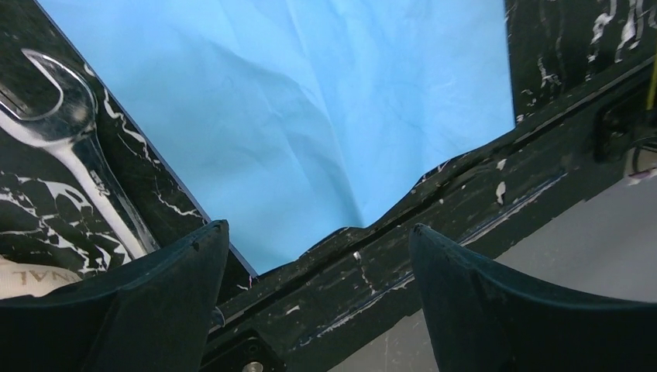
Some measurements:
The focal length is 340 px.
- After mirroring the image left-to-right, is the metal wrench at (x=58, y=132) on the right or left side?
[A] right
[B] left
- [A]
- After mirroring the image top-to-bottom, which would appear higher, the metal wrench at (x=58, y=132) or the beige ribbon at (x=25, y=279)?
[A] the metal wrench
[B] the beige ribbon
- [B]
- Which side of the metal wrench at (x=58, y=132) is its near side to the gripper, left or right, as the camera sees it?
[A] left
[B] right
- [B]
- Moving your eyes upward from the bottom of the picture, which do you hit first: the beige ribbon at (x=25, y=279) or the metal wrench at (x=58, y=132)?
[A] the beige ribbon
[B] the metal wrench
- [A]
